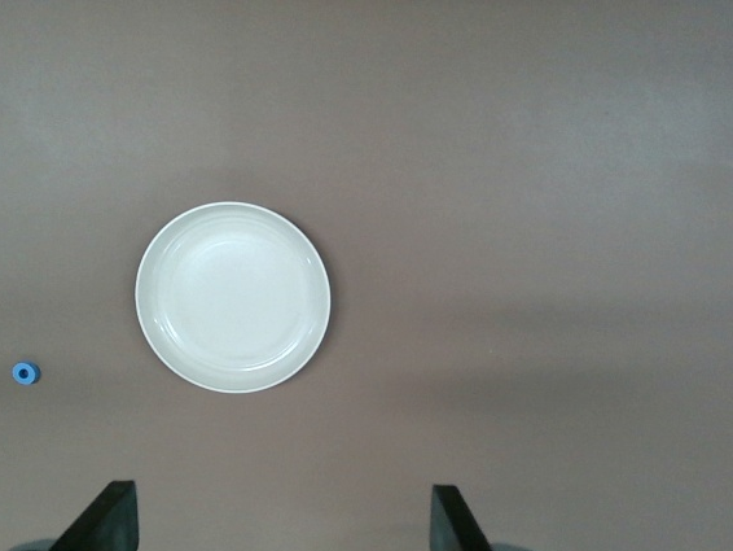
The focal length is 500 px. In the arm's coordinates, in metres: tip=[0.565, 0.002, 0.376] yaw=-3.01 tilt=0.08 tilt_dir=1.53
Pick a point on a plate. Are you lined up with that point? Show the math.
Plate: at (233, 285)
Where the gripper would land: (312, 303)
Error right in the picture: about -0.083 m
Error up in the picture: about 0.018 m
Picture right, in the arm's axes = (cos(yaw), sin(yaw)) = (cos(-3.01), sin(-3.01)) = (-0.991, -0.131)
Picture up, in the arm's axes = (-sin(yaw), cos(yaw)) = (0.131, -0.991)
Move = error right * picture right + error up * picture up = -0.083 * (-0.991, -0.131) + 0.018 * (0.131, -0.991) = (0.085, -0.007) m
Goal = tip + move = (0.565, 0.002) + (0.085, -0.007) = (0.650, -0.005) m
Length of the move = sqrt(0.085^2 + (-0.007)^2) = 0.085 m
Lined up (within 0.02 m)? 0.085 >= 0.02, so no
